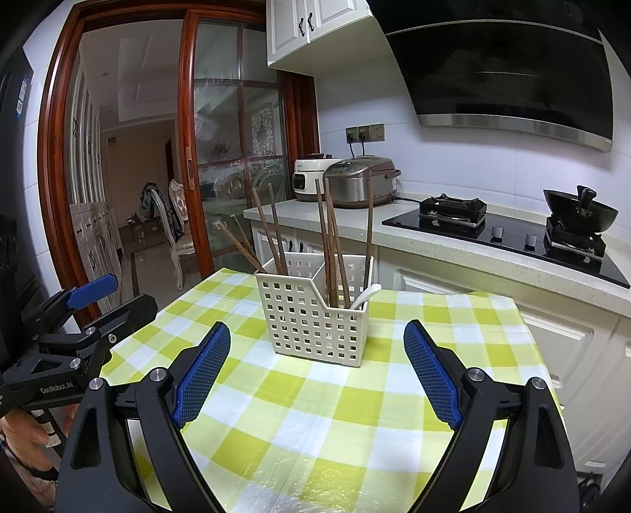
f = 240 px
Can you see a white spoon? (Y/N) Y
